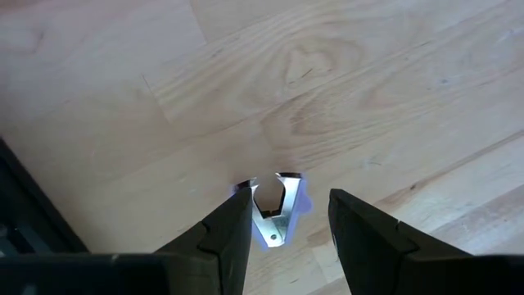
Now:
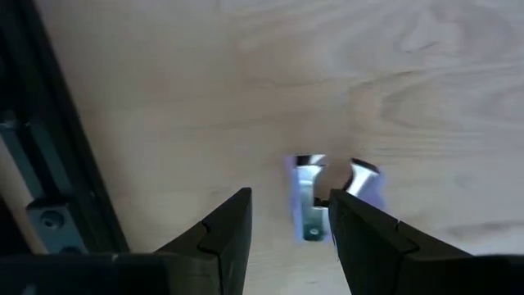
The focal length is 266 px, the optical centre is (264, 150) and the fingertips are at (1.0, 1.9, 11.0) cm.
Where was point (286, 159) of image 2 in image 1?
[229, 189]
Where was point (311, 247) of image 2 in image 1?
[277, 254]
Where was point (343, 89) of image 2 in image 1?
[256, 123]
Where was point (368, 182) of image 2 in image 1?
[298, 187]
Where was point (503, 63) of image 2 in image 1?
[365, 69]
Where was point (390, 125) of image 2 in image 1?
[302, 137]
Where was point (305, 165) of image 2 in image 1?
[249, 186]
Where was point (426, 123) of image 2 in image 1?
[328, 127]
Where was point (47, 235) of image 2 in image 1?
out of view
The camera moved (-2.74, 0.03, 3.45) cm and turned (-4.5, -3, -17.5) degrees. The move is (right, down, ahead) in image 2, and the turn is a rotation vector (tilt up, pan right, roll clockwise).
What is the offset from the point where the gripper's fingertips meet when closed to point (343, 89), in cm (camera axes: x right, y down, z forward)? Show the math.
Same point in image 1: (256, 123)
Lens distortion: small
With the camera's turn undone = (256, 123) rotated by (4.5, 3, 17.5) degrees = (281, 103)
Parallax in x = 281 - 343 = -62 px
Pixels from centre = 281 - 264 = 17 px
Depth = (focal length * move right - pixels from centre * move ahead) / parallax = (266 * (-2.74) - 17 * 3.45) / (-62) = (-728.84 - 58.65) / (-62) = -787.49 / (-62) = 12.7 cm
Right of the camera = (x - centre x) * depth / focal length = (343 - 264) * 12.7 / 266 = 3.8 cm
Down from the camera = (y - centre y) * depth / focal length = (89 - 150) * 12.7 / 266 = -2.9 cm
From the fingertips = (right, down, depth) - fingertips = (3.8, -2.9, 12.7) - (1.0, 1.9, 11.0) = (2.8, -4.8, 1.7) cm
Between the fingers? no
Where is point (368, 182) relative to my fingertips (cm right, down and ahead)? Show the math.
Same point in image 1: (298, 187)
Lens distortion: small
With the camera's turn undone = (298, 187) rotated by (4.5, 3, 17.5) degrees = (302, 177)
Parallax in x = 302 - 368 = -66 px
Pixels from centre = 302 - 264 = 38 px
Depth = (focal length * move right - pixels from centre * move ahead) / parallax = (266 * (-2.74) - 38 * 3.45) / (-66) = (-728.84 - 131.1) / (-66) = -859.94 / (-66) = 13.0 cm
Right of the camera = (x - centre x) * depth / focal length = (368 - 264) * 13.0 / 266 = 5.1 cm
Down from the camera = (y - centre y) * depth / focal length = (182 - 150) * 13.0 / 266 = 1.6 cm
From the fingertips = (right, down, depth) - fingertips = (5.1, 1.6, 13.0) - (1.0, 1.9, 11.0) = (4.1, -0.3, 2.0) cm
Between the fingers? no
